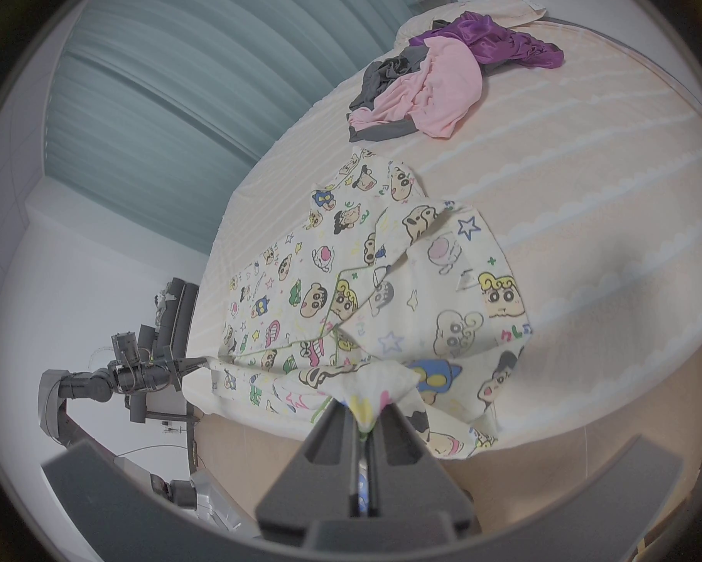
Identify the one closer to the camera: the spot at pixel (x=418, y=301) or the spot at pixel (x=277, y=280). spot at pixel (x=418, y=301)
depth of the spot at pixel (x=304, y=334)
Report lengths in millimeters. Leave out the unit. 272
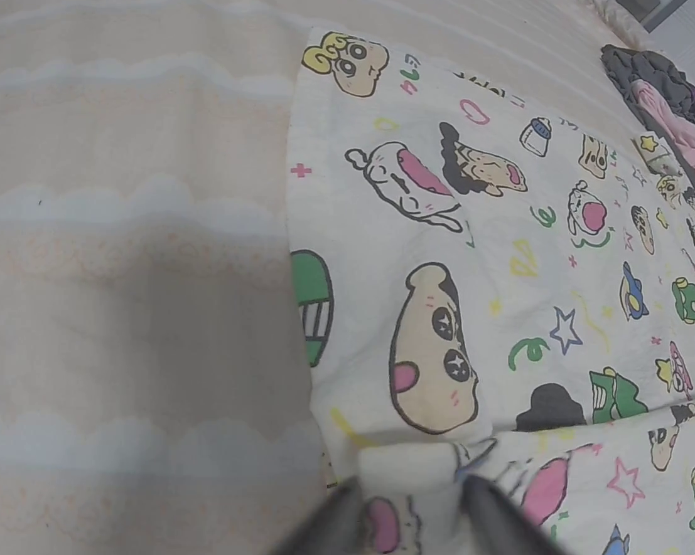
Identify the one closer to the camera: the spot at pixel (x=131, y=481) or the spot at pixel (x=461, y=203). spot at pixel (x=131, y=481)
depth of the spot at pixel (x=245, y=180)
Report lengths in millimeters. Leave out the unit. 122
